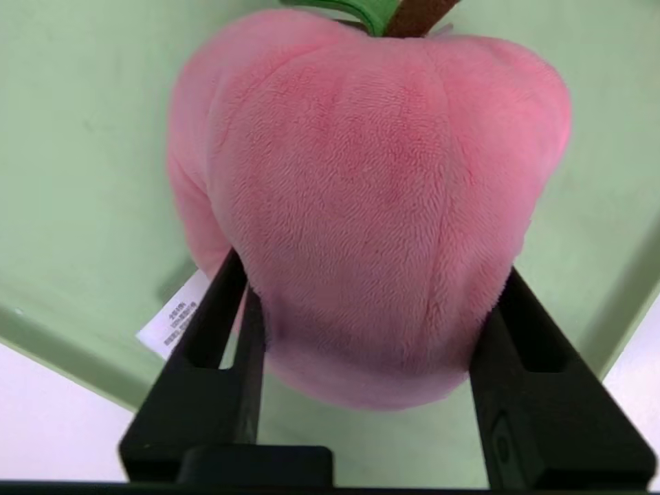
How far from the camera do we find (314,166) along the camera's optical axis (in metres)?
0.09

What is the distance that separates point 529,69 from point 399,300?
0.06 m

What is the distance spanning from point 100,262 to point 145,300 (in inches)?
0.99

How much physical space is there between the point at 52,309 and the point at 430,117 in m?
0.18

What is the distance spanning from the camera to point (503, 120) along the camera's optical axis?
3.54 inches

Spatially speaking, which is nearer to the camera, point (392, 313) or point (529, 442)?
point (529, 442)

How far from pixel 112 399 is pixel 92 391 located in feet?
0.06

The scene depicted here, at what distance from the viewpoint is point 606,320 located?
0.570 ft

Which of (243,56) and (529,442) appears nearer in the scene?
(529,442)

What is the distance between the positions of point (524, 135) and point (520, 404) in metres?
0.05

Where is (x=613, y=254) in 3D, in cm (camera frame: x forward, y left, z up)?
(17.2, -10.8, -0.2)

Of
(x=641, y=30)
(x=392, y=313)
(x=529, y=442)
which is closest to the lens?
(x=529, y=442)

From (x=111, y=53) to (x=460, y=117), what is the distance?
0.15 metres

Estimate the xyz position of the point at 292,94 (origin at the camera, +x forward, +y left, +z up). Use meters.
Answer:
(0.093, 0.008, 0.032)

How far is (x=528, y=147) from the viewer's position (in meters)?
0.09

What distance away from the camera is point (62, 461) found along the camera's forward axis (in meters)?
0.20

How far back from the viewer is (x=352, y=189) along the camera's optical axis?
8.8 centimetres

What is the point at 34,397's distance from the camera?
19.9cm

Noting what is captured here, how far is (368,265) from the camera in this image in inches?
3.57

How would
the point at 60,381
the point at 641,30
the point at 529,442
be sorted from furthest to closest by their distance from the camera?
1. the point at 60,381
2. the point at 641,30
3. the point at 529,442

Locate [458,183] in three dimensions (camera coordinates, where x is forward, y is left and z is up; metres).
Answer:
(0.086, -0.024, 0.012)

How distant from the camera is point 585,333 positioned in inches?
6.93

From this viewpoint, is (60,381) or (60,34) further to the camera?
(60,381)
